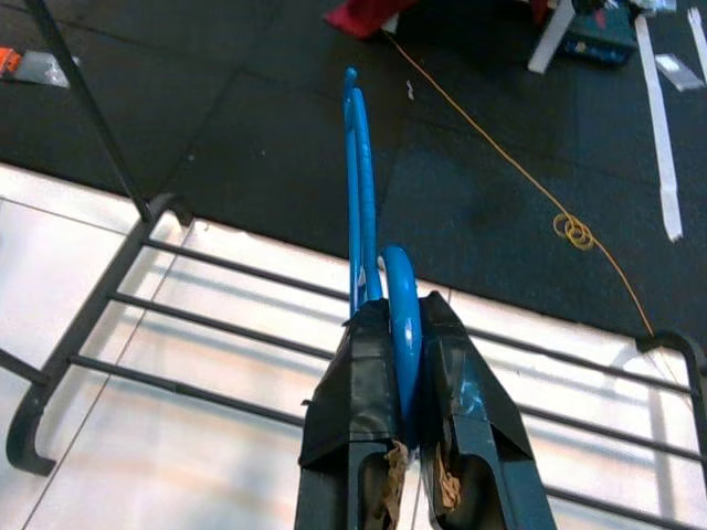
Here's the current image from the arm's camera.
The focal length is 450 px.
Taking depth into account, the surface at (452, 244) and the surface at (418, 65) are 21.2 inches apart.
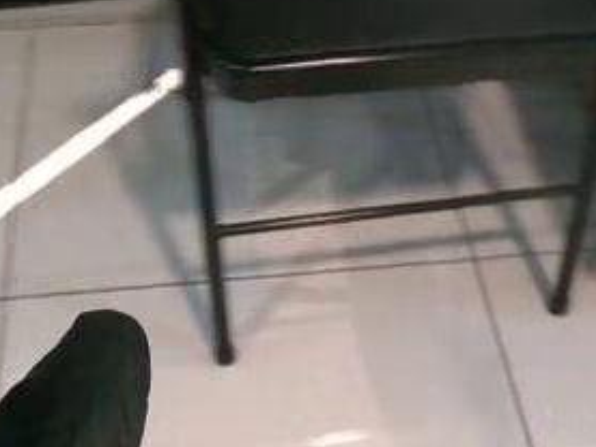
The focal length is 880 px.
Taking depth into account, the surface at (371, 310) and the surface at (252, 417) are 7.5 inches apart.
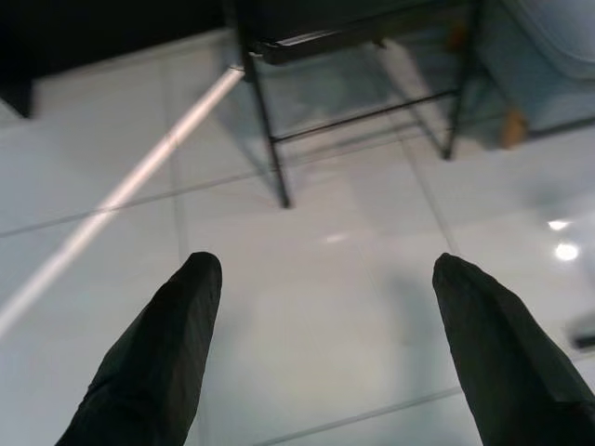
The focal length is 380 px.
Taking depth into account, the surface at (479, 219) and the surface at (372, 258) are 9.7 inches apart.
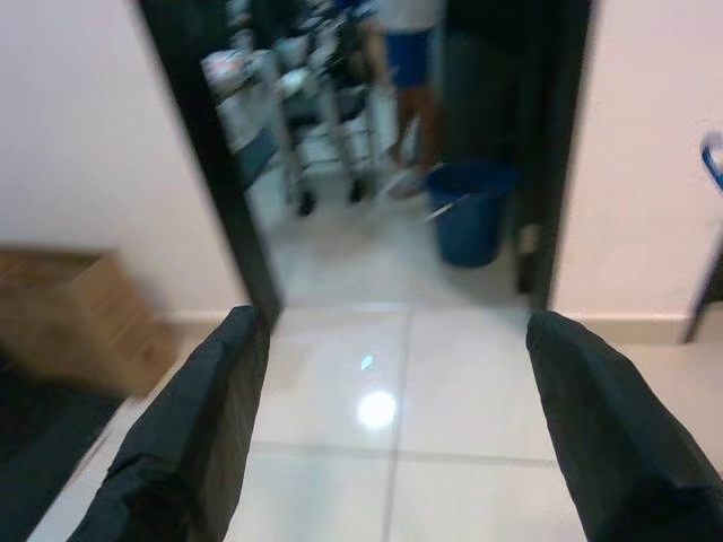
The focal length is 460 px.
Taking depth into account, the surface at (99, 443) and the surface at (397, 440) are 27.9 inches apart.
